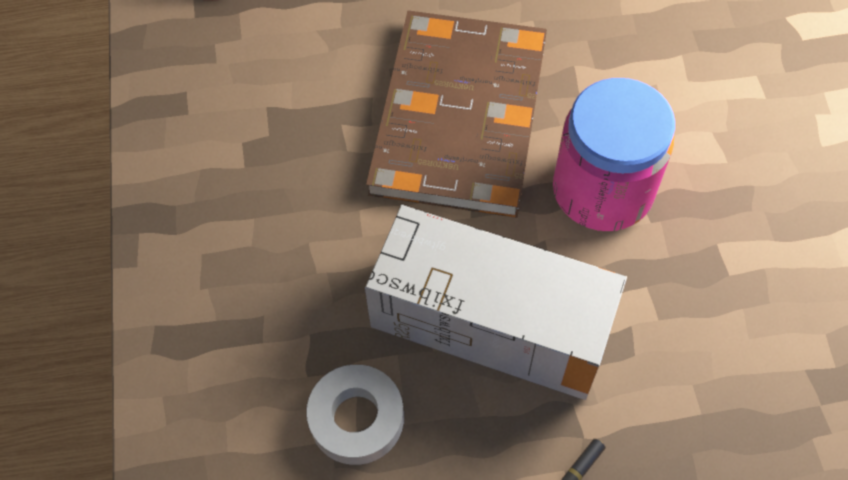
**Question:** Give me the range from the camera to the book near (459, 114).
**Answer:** Close to 82.1 centimeters.

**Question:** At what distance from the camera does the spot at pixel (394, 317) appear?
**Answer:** It's roughly 72.4 centimeters from the lens.

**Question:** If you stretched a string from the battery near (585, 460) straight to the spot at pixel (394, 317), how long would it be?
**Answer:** About 16.1 centimeters.

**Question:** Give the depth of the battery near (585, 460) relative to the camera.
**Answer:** That's 70.0 centimeters.

